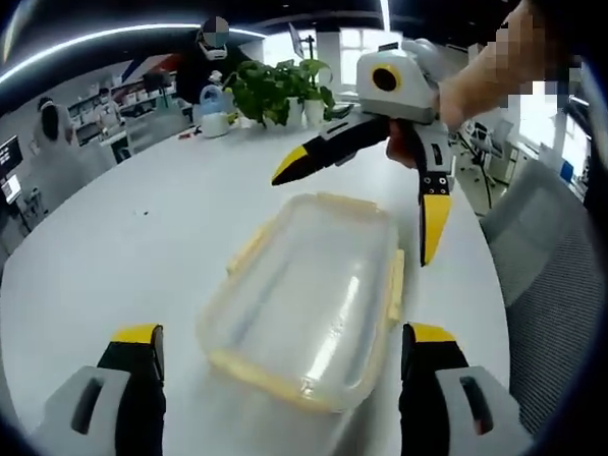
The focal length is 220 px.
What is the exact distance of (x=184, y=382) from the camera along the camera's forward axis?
128 millimetres

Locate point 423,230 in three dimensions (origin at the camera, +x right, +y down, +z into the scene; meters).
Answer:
(0.081, 0.002, 0.130)

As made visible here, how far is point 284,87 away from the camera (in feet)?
1.921

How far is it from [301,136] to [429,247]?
618 millimetres

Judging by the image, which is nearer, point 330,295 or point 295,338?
point 295,338

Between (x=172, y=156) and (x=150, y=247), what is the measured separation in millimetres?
486

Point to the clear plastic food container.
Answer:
(308, 296)

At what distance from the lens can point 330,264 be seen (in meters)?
0.241

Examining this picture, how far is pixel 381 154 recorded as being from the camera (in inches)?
21.03

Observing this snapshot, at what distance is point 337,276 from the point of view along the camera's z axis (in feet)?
0.744

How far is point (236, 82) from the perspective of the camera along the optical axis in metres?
0.588

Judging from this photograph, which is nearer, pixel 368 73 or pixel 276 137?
pixel 368 73

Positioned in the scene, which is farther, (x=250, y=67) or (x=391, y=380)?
(x=250, y=67)

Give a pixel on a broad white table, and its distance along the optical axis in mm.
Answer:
(124, 255), 243 mm

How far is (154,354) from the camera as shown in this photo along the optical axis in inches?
2.52

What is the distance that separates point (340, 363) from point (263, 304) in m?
0.094

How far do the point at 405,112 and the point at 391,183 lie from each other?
250mm

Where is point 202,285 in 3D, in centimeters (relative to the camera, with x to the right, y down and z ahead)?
(-11.2, 6.4, 21.4)

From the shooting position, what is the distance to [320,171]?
436 mm
